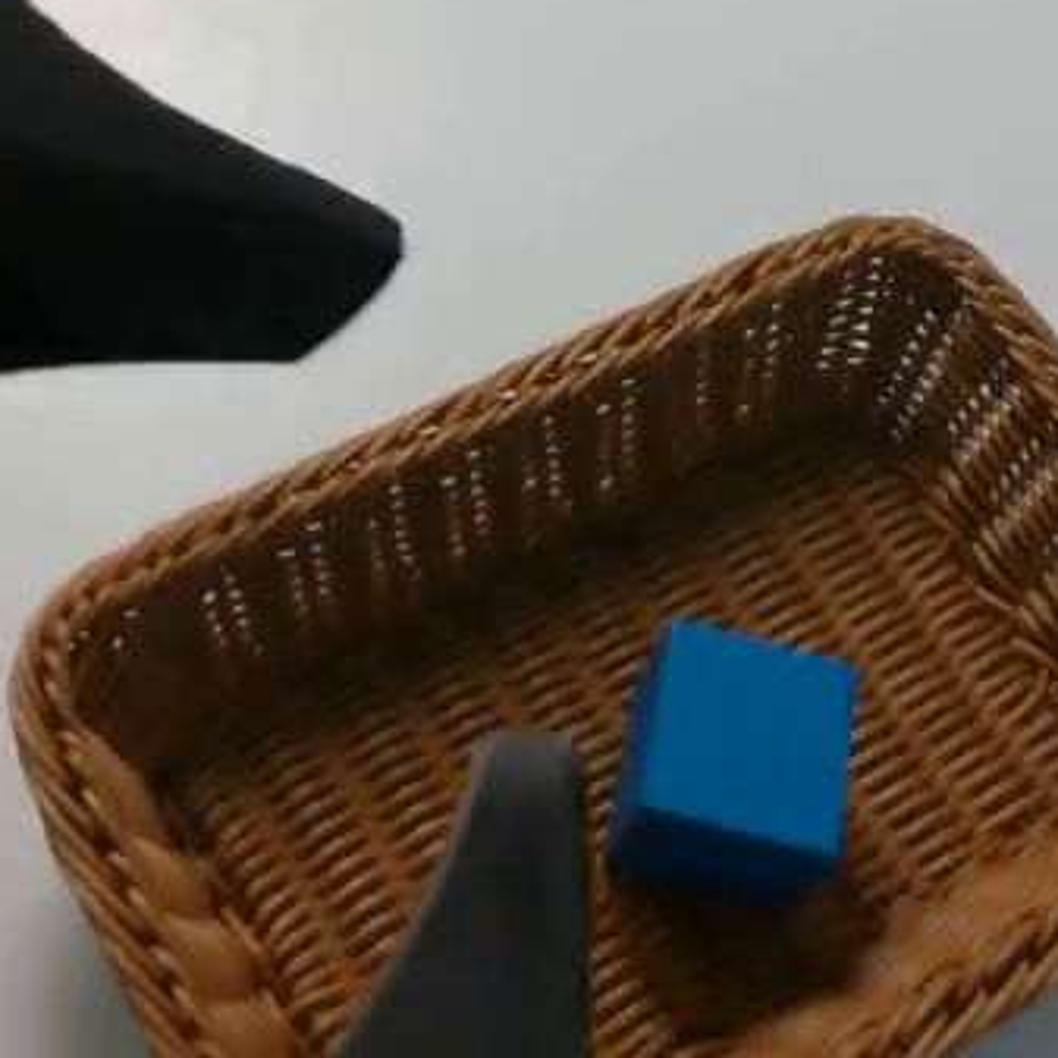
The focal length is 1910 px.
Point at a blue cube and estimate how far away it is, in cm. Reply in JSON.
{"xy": [736, 761], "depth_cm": 46.9}
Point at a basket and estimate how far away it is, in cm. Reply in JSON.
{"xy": [92, 695], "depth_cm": 47.0}
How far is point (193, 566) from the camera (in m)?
0.478
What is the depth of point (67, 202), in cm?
17.7
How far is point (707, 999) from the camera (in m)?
0.494
